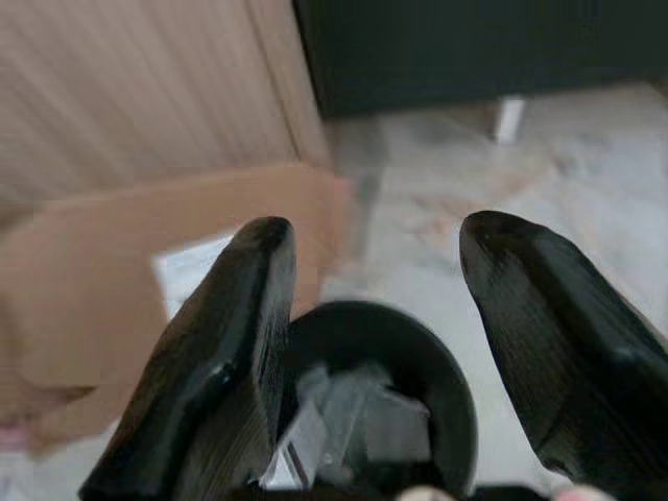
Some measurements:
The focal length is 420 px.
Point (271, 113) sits 56.0 centimetres from the camera.
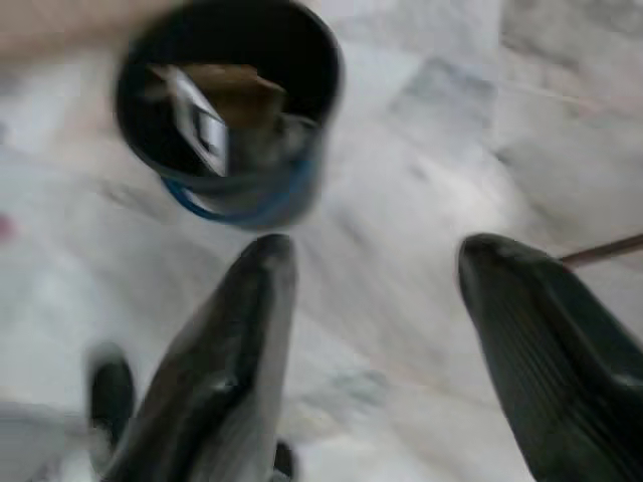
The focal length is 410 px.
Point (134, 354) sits 69.4 centimetres from the camera.
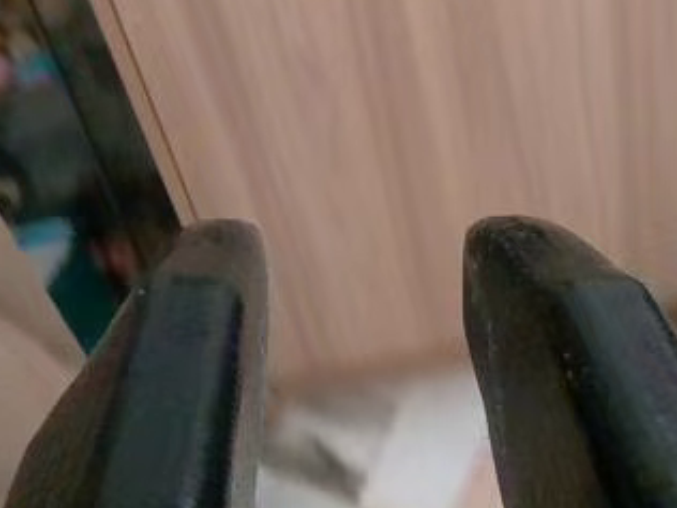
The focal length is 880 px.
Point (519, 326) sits 8.1 centimetres from the camera.
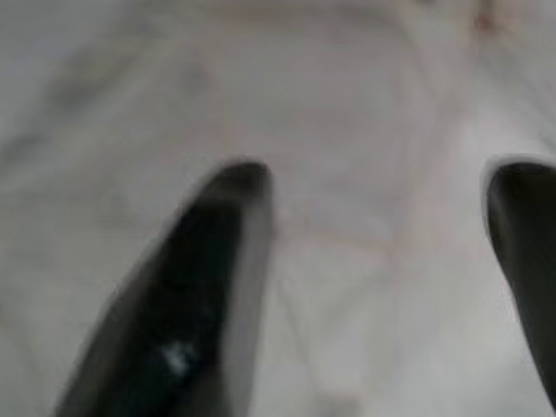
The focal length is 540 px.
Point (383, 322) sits 74.2 centimetres from the camera.
